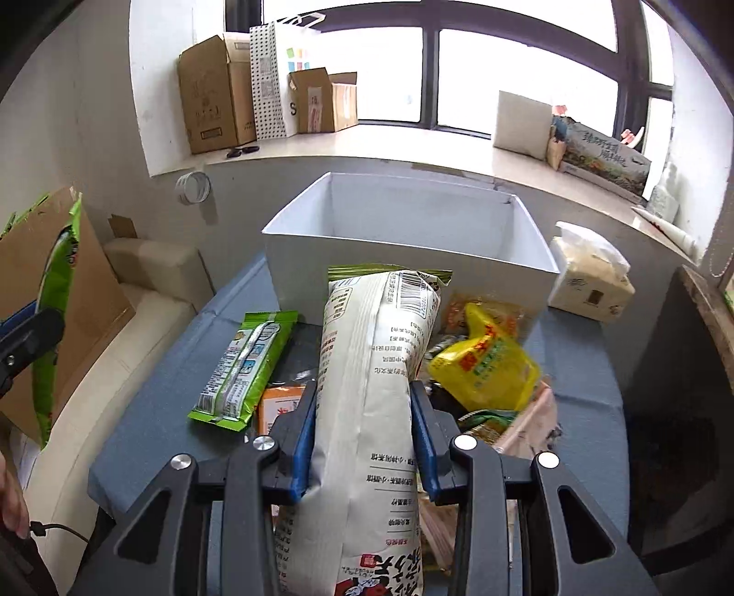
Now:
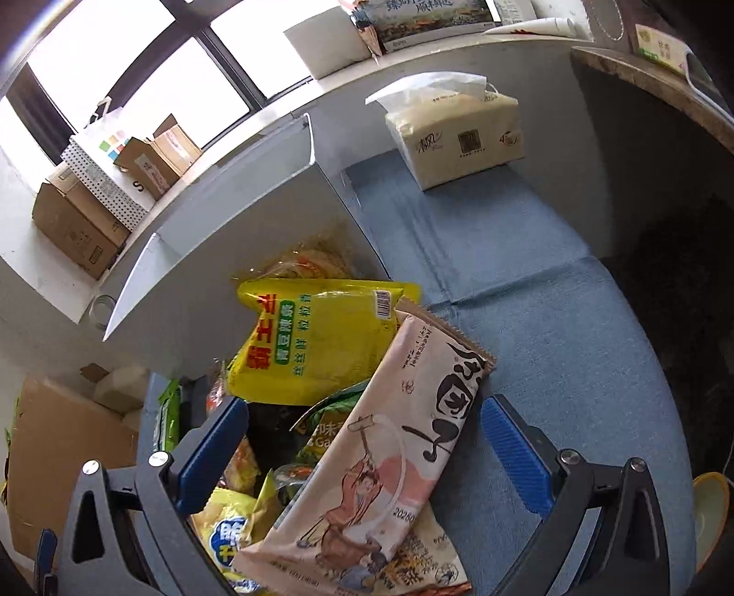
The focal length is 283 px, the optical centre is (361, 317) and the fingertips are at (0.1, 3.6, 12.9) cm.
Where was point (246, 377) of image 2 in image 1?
[451, 369]
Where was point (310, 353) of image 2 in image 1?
[491, 377]
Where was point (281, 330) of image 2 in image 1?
[490, 354]
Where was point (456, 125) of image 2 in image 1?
[597, 284]
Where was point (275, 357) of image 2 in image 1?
[475, 368]
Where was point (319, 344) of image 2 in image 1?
[498, 374]
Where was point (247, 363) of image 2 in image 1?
[460, 361]
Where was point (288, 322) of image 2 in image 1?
[495, 351]
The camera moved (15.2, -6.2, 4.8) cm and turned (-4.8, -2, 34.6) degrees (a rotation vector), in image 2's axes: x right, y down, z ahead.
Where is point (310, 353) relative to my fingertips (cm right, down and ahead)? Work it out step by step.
Same point in image 1: (491, 377)
Lens distortion: too large to triangulate
Depth ≈ 16.7 cm
Right of the camera = (x − centre x) × depth / focal length = (310 − 361) × 16.7 / 283 = -3.0 cm
Down from the camera = (y − centre y) × depth / focal length = (353 − 317) × 16.7 / 283 = 2.1 cm
Offset = (right, down, depth) − fingertips = (-3.0, 2.1, 16.7) − (0.1, 3.6, 12.9) = (-3.1, -1.5, 3.8) cm
Would the fingertips close on that exact spot? no
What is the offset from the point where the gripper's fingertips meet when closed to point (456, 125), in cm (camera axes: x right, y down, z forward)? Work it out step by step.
Same point in image 1: (597, 284)
Lens distortion: too large to triangulate
Depth ≈ 21.6 cm
Right of the camera ≈ 9.2 cm
Down from the camera ≈ -18.6 cm
Offset = (right, down, depth) − fingertips = (9.2, -18.6, 21.6) − (0.1, 3.6, 12.9) = (9.1, -22.2, 8.7) cm
Would the fingertips close on that exact spot? no
